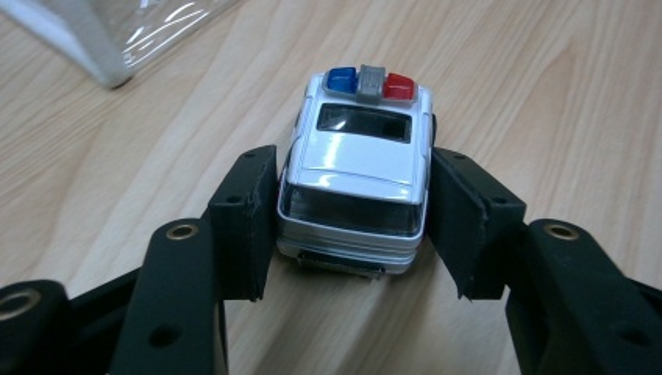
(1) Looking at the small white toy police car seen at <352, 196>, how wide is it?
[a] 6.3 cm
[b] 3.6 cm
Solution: b
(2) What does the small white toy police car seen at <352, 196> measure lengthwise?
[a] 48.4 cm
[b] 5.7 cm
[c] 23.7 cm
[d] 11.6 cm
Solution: b
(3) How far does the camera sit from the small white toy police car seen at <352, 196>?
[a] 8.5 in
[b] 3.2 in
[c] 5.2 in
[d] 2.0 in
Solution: b
